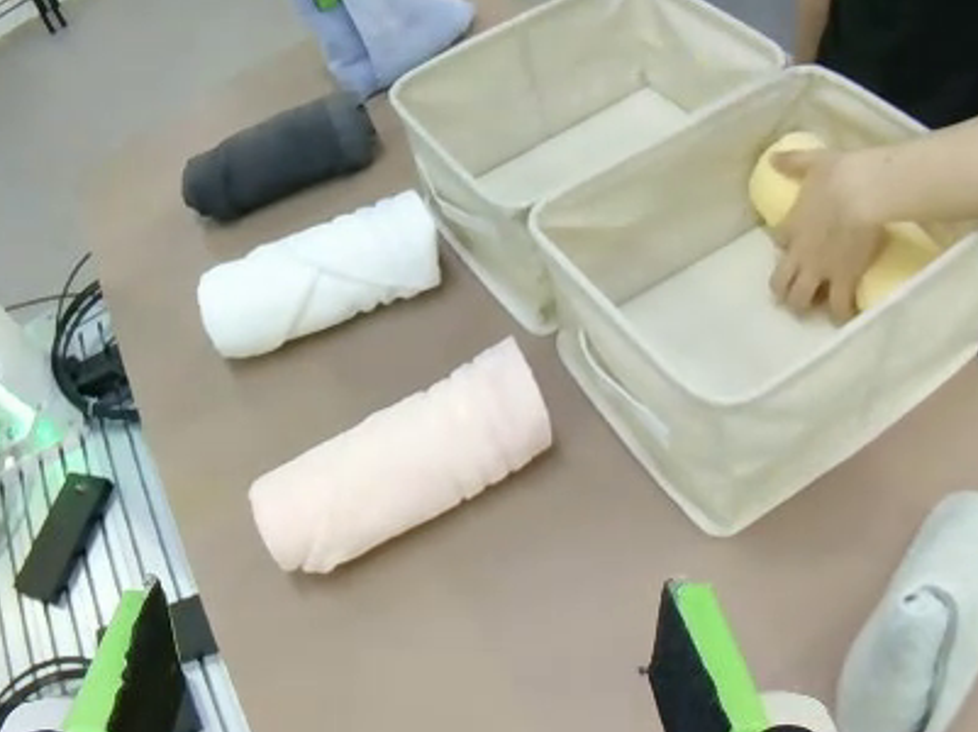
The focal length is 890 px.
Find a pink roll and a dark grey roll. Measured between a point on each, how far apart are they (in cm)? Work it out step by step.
Pink roll: pixel (430, 452), depth ~ 59.1 cm
Dark grey roll: pixel (315, 142), depth ~ 87.4 cm
Offset in the image plane ~ 30.0 cm
Depth offset = 87.4 - 59.1 = 28.3 cm
Distance = sqrt(offset in the image plane**2 + depth offset**2) = sqrt(30.0**2 + 28.3**2) = 41.2 cm
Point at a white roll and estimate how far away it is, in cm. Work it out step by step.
Pixel: (364, 259)
Edge pixels: (203, 322), (435, 232)
Size in the image = sqrt((435 - 203)**2 + (322 - 232)**2) = 249 px
Actual size ~ 20.9 cm
Depth = focal length * actual size / size in the image = 890 * 20.9 / 249 = 74.7 cm
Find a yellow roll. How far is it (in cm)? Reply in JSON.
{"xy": [771, 184], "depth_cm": 64.3}
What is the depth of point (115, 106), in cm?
300.4
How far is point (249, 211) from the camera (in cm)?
91.8
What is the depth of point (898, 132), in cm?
56.2
